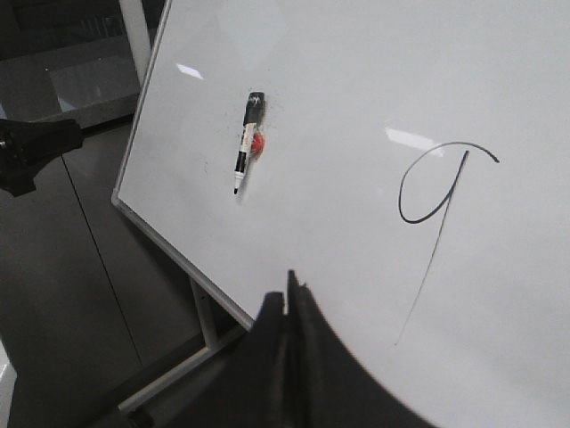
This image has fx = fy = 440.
<question>Is the distance from the camera to the marker @ (245,142) smaller than the distance from the camera to point (539,341)? (yes/no)</question>
<answer>No</answer>
<question>Camera-to-point (60,129) range?</question>
<answer>0.437 metres</answer>
<question>Along the optical axis, what's the offset from point (305,401) to point (289,90)?</question>
<answer>0.504 metres</answer>
<question>the camera and point (287,382) less than 0.2 metres apart? (yes/no)</question>
<answer>Yes</answer>
<question>how far apart the marker @ (245,142) and point (289,90)</question>
<answer>0.090 metres</answer>
<question>Which one is closer up, point (533,252) or point (55,258)?</question>
<answer>Point (533,252)</answer>
